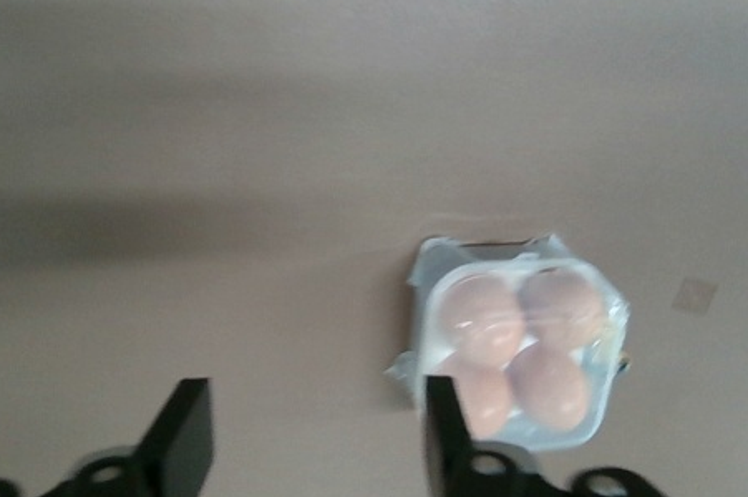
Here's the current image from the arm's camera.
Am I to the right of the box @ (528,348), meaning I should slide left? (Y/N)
N.

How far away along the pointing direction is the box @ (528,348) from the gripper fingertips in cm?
The box @ (528,348): 18.4 cm.

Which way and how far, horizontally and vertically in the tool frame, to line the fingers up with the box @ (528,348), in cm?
It's 10.3 cm to the right and 5.5 cm down in the gripper's frame.

